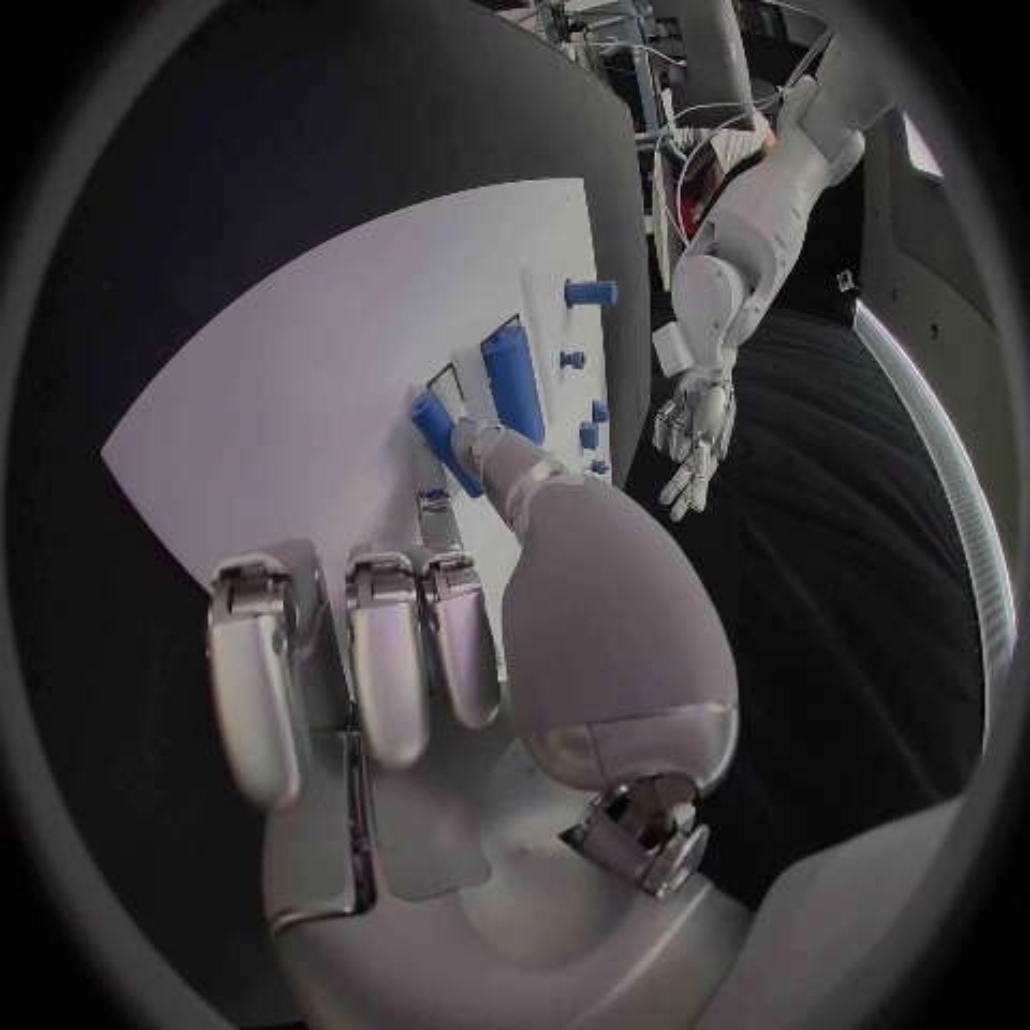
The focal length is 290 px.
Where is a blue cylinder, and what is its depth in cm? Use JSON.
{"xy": [509, 363], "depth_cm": 14.4}
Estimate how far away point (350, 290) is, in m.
0.10
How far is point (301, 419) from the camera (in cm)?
9.3
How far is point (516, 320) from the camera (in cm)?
15.8
